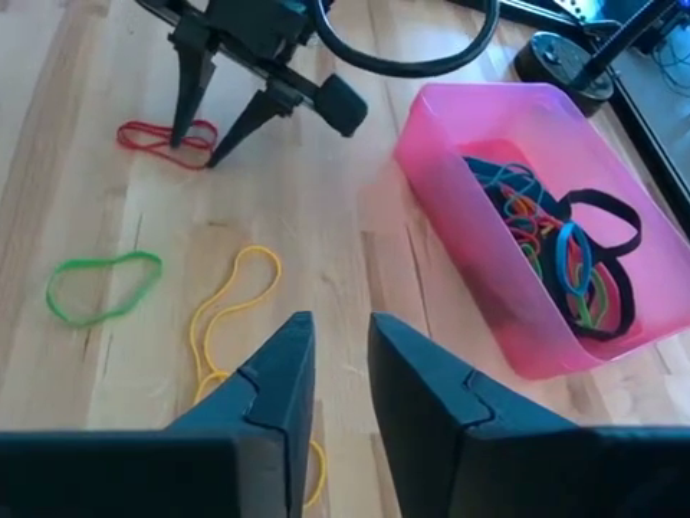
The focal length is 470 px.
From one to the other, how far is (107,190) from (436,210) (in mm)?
258

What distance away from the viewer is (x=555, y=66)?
59.5 centimetres

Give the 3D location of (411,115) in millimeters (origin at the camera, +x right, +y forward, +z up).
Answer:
(56, 406, 122)

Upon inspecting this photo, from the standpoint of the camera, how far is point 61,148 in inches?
12.38

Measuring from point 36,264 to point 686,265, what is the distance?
496mm

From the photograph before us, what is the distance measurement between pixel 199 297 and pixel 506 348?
0.230 m

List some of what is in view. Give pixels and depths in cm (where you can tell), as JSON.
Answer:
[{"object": "yellow band", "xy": [229, 307]}, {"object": "green band", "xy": [105, 282]}, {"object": "pink bin", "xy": [466, 216], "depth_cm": 37.2}, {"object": "red band", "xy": [161, 140]}]

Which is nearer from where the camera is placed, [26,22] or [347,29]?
[26,22]

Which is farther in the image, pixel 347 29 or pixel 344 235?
pixel 347 29

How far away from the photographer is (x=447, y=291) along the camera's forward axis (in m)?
0.380

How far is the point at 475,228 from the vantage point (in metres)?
0.366

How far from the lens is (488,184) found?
1.447ft

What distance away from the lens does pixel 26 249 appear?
0.270 metres

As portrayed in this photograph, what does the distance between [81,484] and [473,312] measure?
1.201ft

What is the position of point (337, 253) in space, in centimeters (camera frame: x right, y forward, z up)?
(-0.7, 35.8, 0.4)

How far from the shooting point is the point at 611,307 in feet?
1.422

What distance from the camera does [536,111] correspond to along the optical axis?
493mm

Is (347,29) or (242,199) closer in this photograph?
(242,199)
